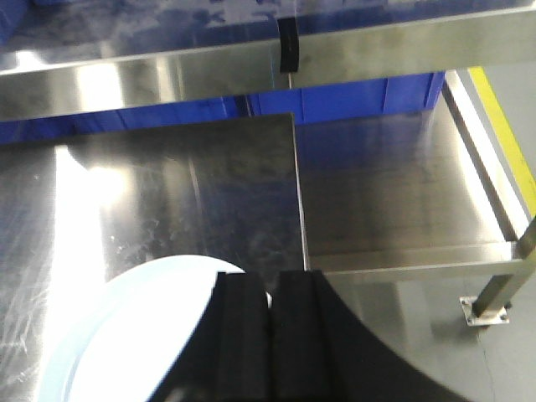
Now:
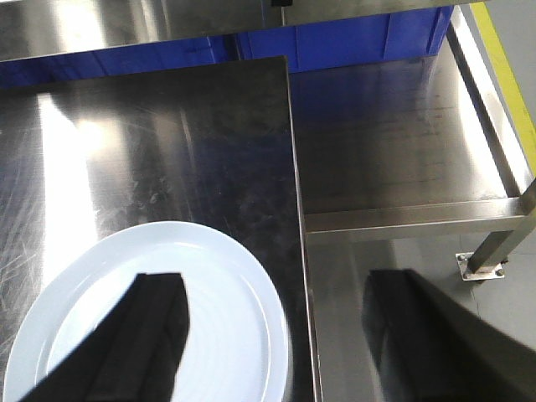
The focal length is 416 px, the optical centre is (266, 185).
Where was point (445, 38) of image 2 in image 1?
[440, 93]
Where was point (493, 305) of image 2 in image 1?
[501, 351]
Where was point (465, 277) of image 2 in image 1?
[470, 322]
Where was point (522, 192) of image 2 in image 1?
[519, 236]
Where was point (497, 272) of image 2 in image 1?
[501, 317]
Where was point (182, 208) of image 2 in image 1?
[198, 244]
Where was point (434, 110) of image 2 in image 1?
[433, 159]
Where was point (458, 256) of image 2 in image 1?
[462, 300]
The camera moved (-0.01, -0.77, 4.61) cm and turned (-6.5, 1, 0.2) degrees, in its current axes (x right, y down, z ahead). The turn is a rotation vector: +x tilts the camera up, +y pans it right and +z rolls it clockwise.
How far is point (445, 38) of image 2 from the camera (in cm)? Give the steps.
Match in image 1: (440, 93)
Lens distortion: small
Corrected for the turn = (440, 93) rotated by (6.5, -1, -0.2) degrees = (437, 42)
Disparity in x = 437 - 445 = -8 px, too small to triangulate
Depth: about 102.5 cm
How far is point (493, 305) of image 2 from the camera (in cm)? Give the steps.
Match in image 1: (501, 351)
Lens distortion: small
Corrected for the turn = (501, 351) rotated by (6.5, -1, -0.2) degrees = (484, 296)
Disparity in x = 484 - 493 = -9 px, too small to triangulate
Depth: about 100.9 cm
